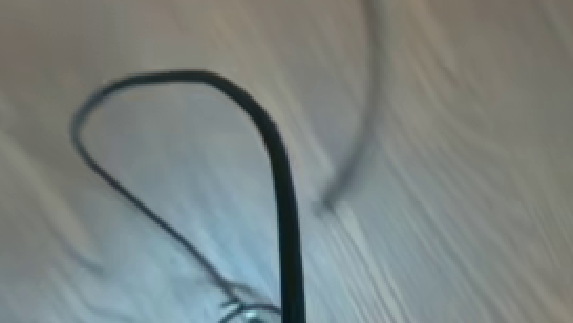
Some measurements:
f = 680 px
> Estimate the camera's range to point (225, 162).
About 450 millimeters from the camera.
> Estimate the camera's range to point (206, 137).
About 447 millimeters from the camera.
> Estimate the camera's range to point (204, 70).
About 450 millimeters from the camera.
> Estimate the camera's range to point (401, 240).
About 483 millimeters from the camera.
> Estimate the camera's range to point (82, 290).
About 420 millimeters from the camera.
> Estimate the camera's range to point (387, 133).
About 484 millimeters from the camera.
